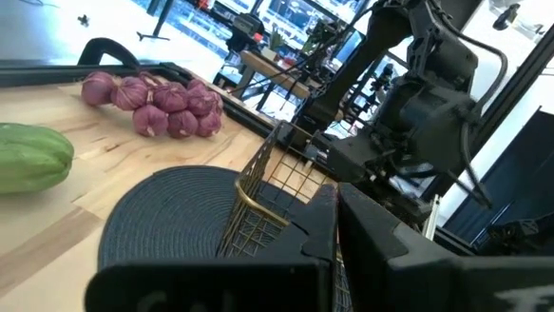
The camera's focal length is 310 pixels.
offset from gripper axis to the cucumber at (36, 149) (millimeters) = left: 239, down: 37
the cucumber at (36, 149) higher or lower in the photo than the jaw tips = higher
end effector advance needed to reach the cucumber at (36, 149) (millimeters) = 142
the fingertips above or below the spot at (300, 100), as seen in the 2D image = below
